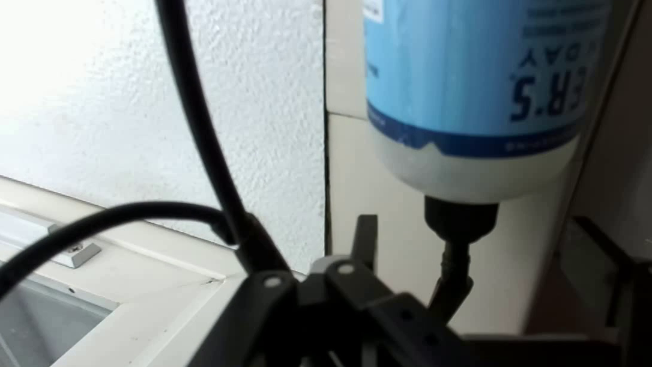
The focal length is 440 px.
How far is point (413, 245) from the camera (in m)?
0.22
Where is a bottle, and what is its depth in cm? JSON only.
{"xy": [483, 38], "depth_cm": 8.8}
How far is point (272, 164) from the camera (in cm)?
22.3
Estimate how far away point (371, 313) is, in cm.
9.5
